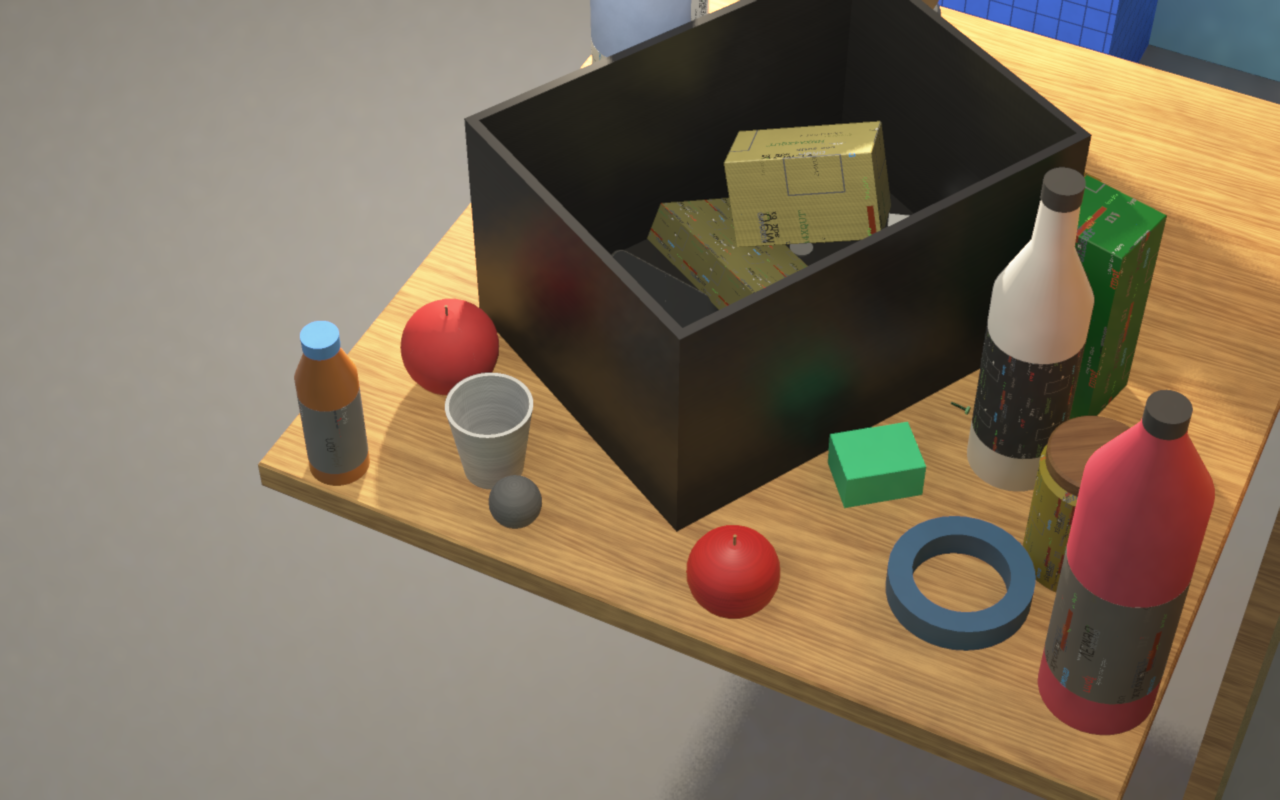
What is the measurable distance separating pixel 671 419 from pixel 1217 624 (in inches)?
43.94

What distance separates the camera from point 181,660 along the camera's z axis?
249.9 centimetres

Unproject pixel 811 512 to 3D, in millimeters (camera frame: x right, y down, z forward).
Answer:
(138, 90, 1754)

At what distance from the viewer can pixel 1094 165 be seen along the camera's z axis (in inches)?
80.26

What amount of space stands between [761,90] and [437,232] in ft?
3.68

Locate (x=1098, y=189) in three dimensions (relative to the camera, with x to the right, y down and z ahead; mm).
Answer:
(362, -166, 1724)

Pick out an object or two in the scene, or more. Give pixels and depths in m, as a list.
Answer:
- block (876, 464): 1.741 m
- bottle (1126, 572): 1.470 m

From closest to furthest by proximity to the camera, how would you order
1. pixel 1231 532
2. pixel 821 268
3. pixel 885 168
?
1. pixel 821 268
2. pixel 885 168
3. pixel 1231 532

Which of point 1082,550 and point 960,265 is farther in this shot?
point 960,265

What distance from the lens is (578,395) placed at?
1794 millimetres

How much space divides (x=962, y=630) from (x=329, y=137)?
171.7 cm

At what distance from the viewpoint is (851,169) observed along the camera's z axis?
1815 millimetres

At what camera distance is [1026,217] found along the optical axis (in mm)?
1752

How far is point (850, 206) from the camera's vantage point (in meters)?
1.83

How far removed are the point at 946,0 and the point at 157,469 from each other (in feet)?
4.09

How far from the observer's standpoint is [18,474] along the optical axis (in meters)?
2.69

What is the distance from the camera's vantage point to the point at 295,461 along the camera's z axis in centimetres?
179.2

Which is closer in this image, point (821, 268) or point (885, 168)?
point (821, 268)
